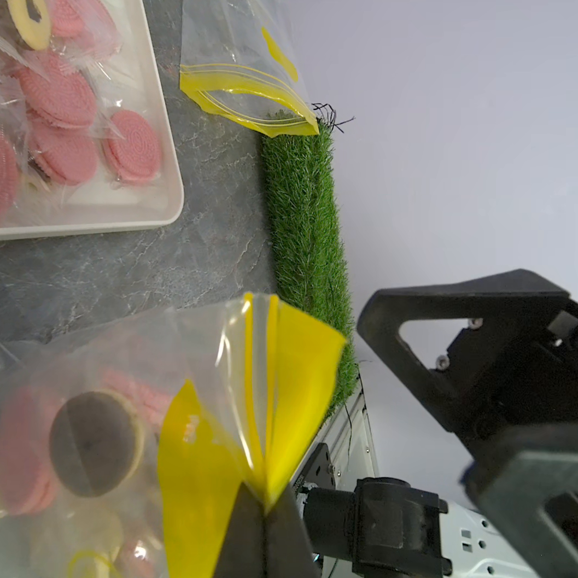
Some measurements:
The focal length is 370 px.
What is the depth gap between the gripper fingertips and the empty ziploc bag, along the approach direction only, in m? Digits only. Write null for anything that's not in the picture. 0.325
